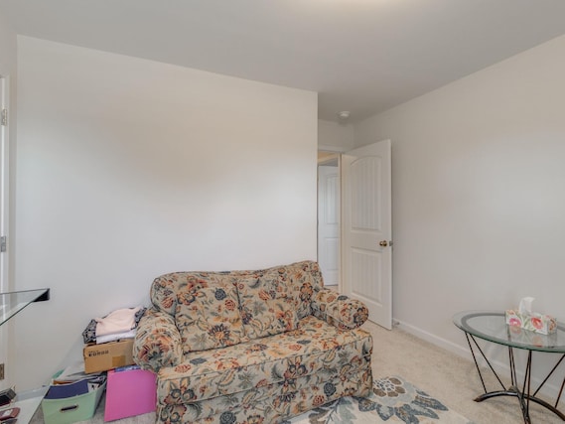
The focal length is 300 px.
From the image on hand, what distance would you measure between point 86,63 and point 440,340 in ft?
12.3

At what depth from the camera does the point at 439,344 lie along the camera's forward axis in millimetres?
2805

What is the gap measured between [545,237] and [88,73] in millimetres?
3481

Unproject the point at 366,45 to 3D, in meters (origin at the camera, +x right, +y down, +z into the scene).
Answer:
(0.60, -1.18, 2.11)

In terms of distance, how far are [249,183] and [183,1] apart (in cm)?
138

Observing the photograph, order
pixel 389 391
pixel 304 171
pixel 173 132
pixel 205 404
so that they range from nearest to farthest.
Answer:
pixel 205 404 → pixel 389 391 → pixel 173 132 → pixel 304 171

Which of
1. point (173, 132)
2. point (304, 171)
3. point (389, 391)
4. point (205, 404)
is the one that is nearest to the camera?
point (205, 404)

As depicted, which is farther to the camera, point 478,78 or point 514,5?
point 478,78

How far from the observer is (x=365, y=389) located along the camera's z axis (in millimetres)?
2019

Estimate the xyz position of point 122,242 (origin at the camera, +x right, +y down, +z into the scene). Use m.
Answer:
(-1.20, 0.23, 2.32)

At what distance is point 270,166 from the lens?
2.80 metres

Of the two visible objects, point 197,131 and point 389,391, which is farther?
point 197,131

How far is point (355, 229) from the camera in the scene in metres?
3.73

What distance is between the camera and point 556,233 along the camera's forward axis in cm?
198

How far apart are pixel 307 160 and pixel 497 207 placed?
1.67 meters

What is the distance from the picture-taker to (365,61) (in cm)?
233

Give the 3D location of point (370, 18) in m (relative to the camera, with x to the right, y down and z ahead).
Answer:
(0.54, -1.18, 1.82)

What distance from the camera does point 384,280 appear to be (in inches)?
129

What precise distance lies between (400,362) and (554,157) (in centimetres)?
194

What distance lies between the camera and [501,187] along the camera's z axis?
2308 millimetres

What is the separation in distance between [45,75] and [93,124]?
421 millimetres

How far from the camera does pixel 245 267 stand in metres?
2.69

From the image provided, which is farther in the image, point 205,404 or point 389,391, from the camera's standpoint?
point 389,391
